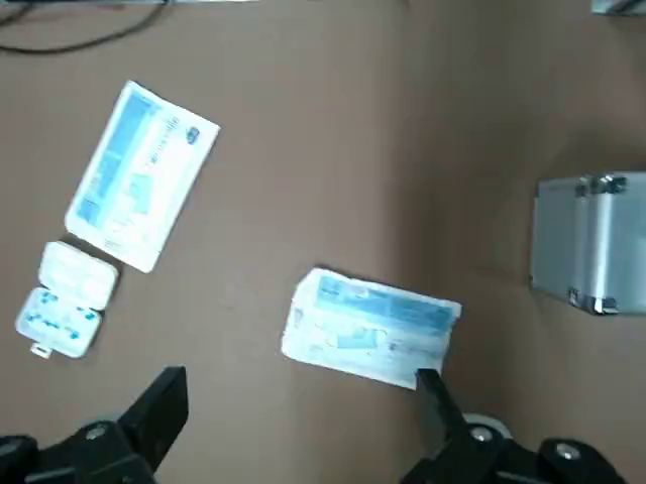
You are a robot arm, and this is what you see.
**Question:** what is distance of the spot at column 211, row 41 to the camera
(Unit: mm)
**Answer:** Depth: 563 millimetres.

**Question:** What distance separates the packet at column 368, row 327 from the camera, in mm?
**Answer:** The packet at column 368, row 327 sits about 578 millimetres away.

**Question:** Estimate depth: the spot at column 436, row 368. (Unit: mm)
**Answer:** The camera is 590 millimetres from the spot at column 436, row 368.

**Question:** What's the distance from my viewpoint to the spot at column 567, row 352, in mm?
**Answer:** Roughly 589 millimetres.

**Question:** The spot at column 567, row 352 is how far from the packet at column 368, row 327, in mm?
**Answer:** Looks like 307 millimetres.

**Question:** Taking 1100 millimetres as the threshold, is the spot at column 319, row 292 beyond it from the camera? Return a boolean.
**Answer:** False

